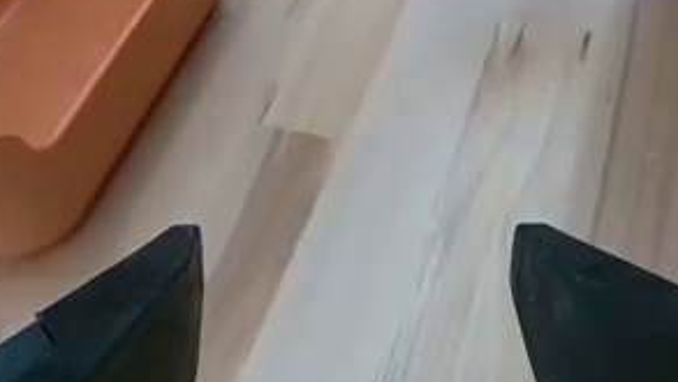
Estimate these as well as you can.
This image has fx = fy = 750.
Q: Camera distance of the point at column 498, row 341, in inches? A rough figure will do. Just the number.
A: 10
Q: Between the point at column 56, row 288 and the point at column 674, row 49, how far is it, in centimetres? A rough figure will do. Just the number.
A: 26
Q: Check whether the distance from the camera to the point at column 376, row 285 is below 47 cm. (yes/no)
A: Yes
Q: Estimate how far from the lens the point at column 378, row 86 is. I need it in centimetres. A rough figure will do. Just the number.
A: 32
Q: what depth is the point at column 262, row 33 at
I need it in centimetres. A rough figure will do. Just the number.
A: 35
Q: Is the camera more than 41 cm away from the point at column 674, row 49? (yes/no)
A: No
